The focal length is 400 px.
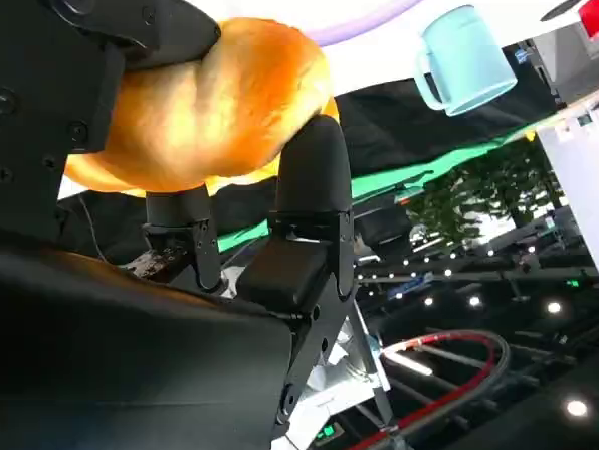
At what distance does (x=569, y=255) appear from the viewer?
14.980 ft

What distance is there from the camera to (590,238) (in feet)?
7.447

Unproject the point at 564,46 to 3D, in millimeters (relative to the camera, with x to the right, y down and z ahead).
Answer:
(1174, -791, 1737)

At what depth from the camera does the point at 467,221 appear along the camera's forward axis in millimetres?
4169

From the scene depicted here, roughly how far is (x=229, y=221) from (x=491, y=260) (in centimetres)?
510.3

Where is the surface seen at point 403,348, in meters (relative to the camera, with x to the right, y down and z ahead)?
(1.495, 1.783, 5.659)

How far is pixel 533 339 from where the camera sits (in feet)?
14.929

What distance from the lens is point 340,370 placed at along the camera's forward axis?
1608mm

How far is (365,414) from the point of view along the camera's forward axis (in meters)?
4.215

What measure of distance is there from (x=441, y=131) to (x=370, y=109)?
18.3cm

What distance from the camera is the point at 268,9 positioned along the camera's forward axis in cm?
27.3

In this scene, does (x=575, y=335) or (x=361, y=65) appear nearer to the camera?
(x=361, y=65)

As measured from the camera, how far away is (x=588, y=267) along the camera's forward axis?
14.277ft

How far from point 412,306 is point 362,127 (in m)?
5.207

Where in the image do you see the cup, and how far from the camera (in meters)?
(463,56), 0.423 meters

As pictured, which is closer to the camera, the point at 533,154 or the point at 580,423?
the point at 580,423

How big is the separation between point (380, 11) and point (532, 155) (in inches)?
151.52

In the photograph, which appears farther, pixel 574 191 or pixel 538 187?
pixel 538 187
